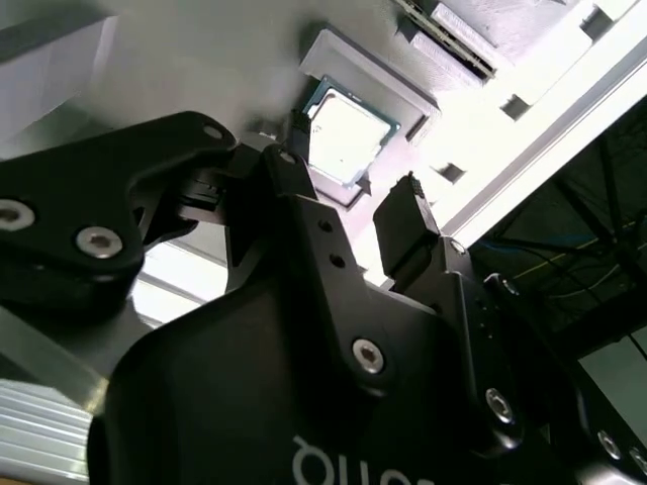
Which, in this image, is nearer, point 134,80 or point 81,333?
point 81,333

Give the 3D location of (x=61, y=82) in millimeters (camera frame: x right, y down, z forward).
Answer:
(-92, -56, 140)

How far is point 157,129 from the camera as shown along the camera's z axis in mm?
97

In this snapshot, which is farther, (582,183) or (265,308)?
(582,183)

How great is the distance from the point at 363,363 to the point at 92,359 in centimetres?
4.3

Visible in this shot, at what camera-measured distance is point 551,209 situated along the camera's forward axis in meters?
1.169

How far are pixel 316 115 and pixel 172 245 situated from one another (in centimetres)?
12.4

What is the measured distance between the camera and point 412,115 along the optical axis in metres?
0.164

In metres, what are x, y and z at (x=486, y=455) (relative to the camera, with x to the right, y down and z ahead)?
(0.030, 0.039, 0.072)

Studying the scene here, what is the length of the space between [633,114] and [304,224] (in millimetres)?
1259

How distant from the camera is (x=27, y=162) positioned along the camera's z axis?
0.071m

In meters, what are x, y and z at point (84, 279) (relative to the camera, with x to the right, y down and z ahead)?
(-0.036, 0.006, 0.060)

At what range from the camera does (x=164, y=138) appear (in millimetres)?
95

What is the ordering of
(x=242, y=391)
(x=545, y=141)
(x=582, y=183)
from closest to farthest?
(x=242, y=391)
(x=545, y=141)
(x=582, y=183)

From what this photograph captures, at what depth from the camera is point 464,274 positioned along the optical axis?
114mm

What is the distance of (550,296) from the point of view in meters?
1.390

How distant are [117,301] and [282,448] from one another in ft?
0.118

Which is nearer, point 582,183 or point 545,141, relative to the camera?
point 545,141

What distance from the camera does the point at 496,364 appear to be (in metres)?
0.085

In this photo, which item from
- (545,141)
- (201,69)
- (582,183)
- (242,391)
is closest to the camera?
(242,391)

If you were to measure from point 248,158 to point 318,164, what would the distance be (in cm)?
6.2

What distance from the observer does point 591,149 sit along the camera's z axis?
104.5 cm

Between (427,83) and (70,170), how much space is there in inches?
5.46
